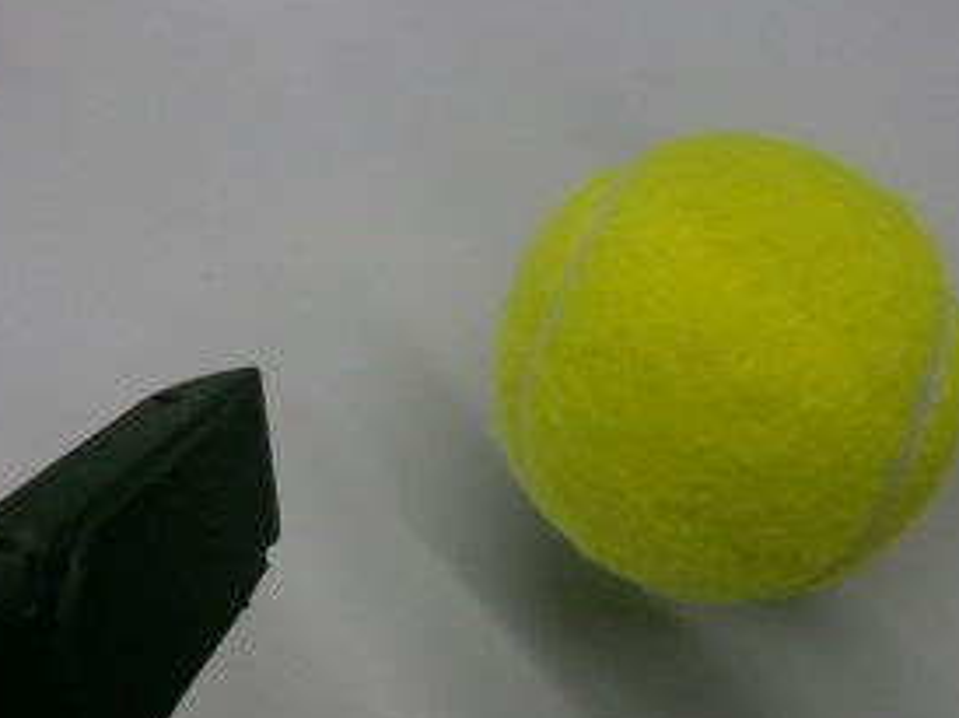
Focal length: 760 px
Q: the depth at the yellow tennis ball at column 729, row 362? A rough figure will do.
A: 8 centimeters
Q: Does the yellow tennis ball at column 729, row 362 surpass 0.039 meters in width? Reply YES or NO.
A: YES
